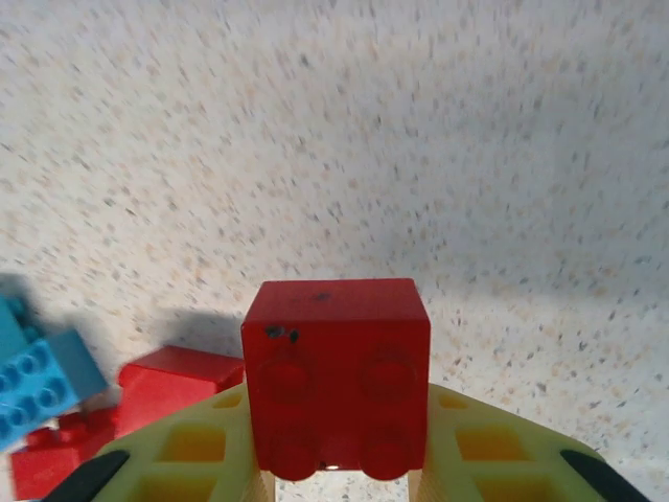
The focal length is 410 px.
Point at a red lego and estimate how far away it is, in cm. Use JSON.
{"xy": [338, 349], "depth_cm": 6.5}
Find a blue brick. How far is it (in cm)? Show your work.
Pixel: (54, 373)
Edges: (18, 355), (54, 416)
Apparent span = sqrt((54 - 18)^2 + (416 - 355)^2) = 71 px
Actual span: about 3.0 cm
Depth = focal length * actual span / apparent span = 410 * 3.0 / 71 = 17.3 cm
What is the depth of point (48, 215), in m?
0.195
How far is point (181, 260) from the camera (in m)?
0.186
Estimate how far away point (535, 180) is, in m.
0.166
